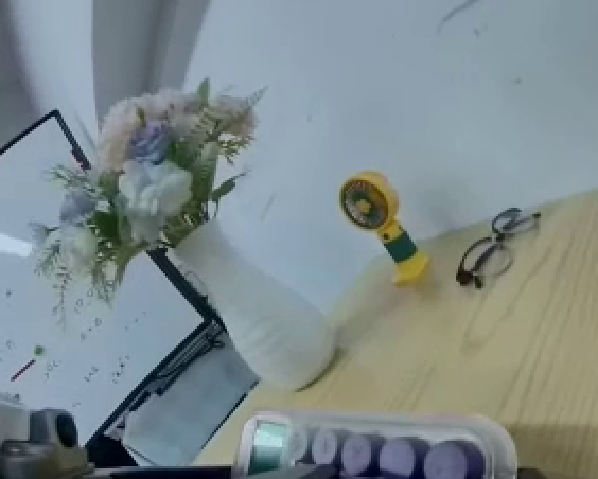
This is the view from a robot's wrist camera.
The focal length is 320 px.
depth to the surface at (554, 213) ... 27 centimetres.
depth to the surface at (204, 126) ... 31 centimetres.
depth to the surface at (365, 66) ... 42 centimetres.
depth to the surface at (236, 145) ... 38 centimetres.
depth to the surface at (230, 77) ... 64 centimetres.
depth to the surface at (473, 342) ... 20 centimetres.
